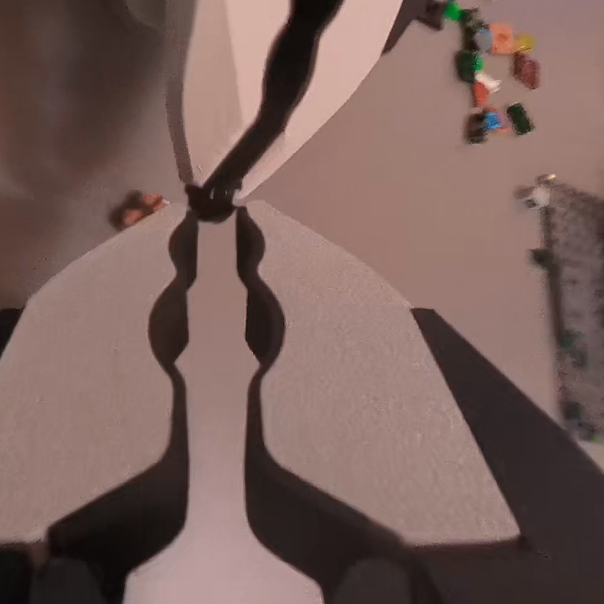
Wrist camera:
excess range of the surface at <425, 125> relative to the surface at <22, 118> ... 10.6 cm
farther of the surface at <89, 28> and the surface at <577, 137> ... the surface at <577, 137>
closer one (the surface at <416, 160>, the surface at <530, 14>) ... the surface at <416, 160>
the surface at <584, 298> z distance from camera ... 31.0 cm
